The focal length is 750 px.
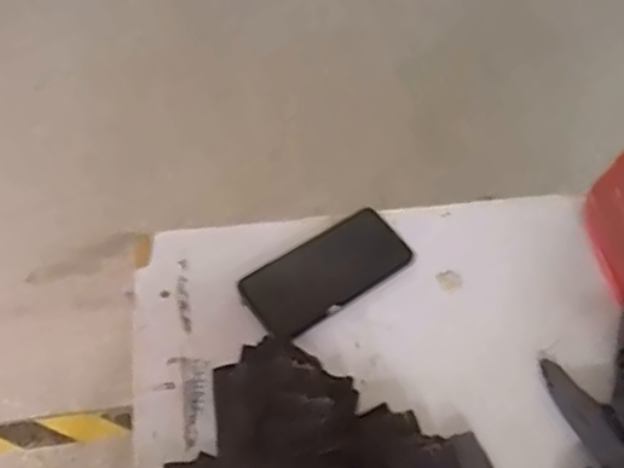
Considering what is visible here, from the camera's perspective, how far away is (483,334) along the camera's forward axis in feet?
2.31

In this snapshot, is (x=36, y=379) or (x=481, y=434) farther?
(x=36, y=379)

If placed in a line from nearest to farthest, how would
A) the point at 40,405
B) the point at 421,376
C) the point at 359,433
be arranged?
the point at 359,433 < the point at 421,376 < the point at 40,405

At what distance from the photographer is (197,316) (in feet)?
2.33

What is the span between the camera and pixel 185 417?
0.66 m

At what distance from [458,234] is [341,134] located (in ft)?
6.70

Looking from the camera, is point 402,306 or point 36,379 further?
point 36,379

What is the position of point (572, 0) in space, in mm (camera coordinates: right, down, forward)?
(847, -759, 2398)

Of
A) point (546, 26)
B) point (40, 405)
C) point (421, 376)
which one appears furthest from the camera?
point (546, 26)

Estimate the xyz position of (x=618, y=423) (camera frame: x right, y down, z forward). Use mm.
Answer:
(259, 161, 622)

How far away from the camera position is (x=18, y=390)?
1500mm

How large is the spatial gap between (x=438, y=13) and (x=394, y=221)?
1.94m

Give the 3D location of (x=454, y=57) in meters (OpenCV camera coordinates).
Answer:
(0.499, -0.620, 2.613)

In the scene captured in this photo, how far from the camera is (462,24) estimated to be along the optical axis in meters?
2.55

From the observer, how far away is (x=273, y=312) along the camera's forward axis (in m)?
0.70

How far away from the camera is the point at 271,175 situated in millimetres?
2759

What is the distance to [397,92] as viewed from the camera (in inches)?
106.00

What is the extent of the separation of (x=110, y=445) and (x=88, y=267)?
1.358ft

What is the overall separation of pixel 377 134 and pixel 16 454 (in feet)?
5.74

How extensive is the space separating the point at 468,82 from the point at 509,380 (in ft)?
6.84

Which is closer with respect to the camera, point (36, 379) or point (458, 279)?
point (458, 279)

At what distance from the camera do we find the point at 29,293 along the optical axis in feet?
5.35

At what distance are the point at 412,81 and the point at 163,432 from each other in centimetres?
220.2
